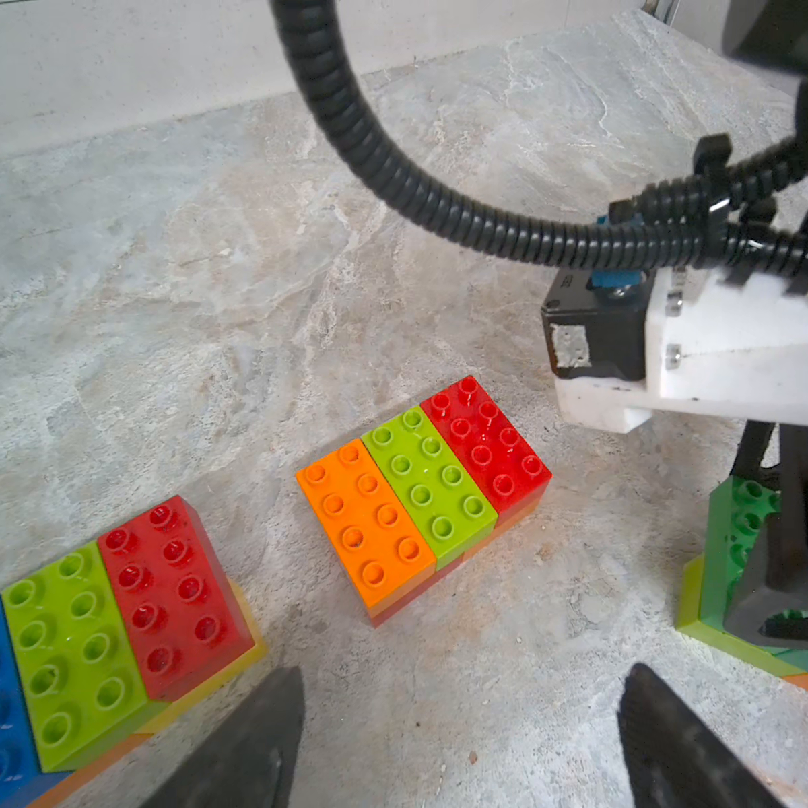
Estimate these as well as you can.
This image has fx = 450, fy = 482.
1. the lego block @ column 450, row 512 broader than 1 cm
yes
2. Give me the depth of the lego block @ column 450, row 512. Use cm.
18.8 cm or so.
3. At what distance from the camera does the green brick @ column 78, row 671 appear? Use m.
It's about 0.151 m away.
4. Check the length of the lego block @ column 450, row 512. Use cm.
6.4 cm end to end.
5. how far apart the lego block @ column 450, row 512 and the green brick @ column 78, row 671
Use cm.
About 13.6 cm apart.
